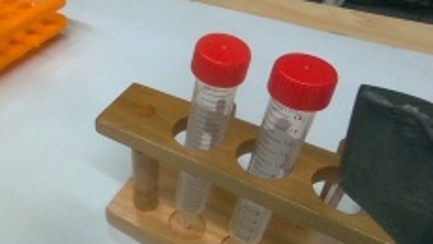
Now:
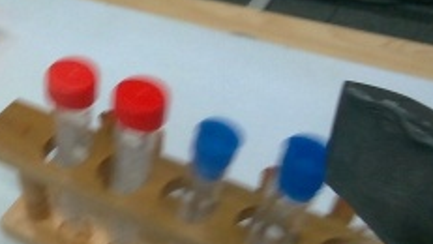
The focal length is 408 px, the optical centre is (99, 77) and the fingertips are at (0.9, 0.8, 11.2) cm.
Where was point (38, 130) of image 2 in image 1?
[165, 112]
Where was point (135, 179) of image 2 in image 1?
[283, 164]
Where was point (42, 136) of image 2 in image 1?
[170, 117]
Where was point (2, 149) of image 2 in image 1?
[127, 129]
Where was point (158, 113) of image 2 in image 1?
[327, 91]
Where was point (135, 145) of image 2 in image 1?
[289, 127]
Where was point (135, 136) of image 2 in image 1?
[293, 116]
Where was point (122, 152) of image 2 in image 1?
[269, 135]
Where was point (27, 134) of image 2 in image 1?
[152, 115]
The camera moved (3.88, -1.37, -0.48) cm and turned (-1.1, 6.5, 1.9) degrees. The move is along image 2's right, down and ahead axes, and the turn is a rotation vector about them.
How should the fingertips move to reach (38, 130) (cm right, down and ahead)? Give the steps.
Match in image 1: (165, 112)
Lens distortion: small
With the camera's turn undone = (165, 112) rotated by (1.1, -6.5, -1.9) degrees = (119, 102)
Disparity in x = 119 - 38 = 81 px
Pixels from centre = 119 - 99 = 20 px
Depth = (focal length * move right - pixels from centre * move ahead) / disparity = (408 * 3.88 - 20 * (-0.48)) / 81 = (1583.04 - (-9.6)) / 81 = 1592.64 / 81 = 19.7 cm
Right of the camera = (x - centre x) * depth / focal length = (38 - 99) * 19.7 / 408 = -2.9 cm
Down from the camera = (y - centre y) * depth / focal length = (130 - 77) * 19.7 / 408 = 2.6 cm
From the fingertips = (right, down, depth) - fingertips = (-2.9, 2.6, 19.7) - (0.9, 0.8, 11.2) = (-3.8, 1.8, 8.5) cm
Would the fingertips close on that exact spot? no
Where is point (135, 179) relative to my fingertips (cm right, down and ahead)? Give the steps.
Match in image 1: (283, 164)
Lens distortion: small
With the camera's turn undone = (283, 164) rotated by (1.1, -6.5, -1.9) degrees = (232, 147)
Disparity in x = 232 - 135 = 97 px
Pixels from centre = 232 - 99 = 133 px
Depth = (focal length * move right - pixels from centre * move ahead) / disparity = (408 * 3.88 - 133 * (-0.48)) / 97 = (1583.04 - (-63.84)) / 97 = 1646.88 / 97 = 17.0 cm
Right of the camera = (x - centre x) * depth / focal length = (135 - 99) * 17.0 / 408 = 1.5 cm
Down from the camera = (y - centre y) * depth / focal length = (179 - 77) * 17.0 / 408 = 4.2 cm
From the fingertips = (right, down, depth) - fingertips = (1.5, 4.2, 17.0) - (0.9, 0.8, 11.2) = (0.6, 3.4, 5.8) cm
Would the fingertips close on that exact spot? no
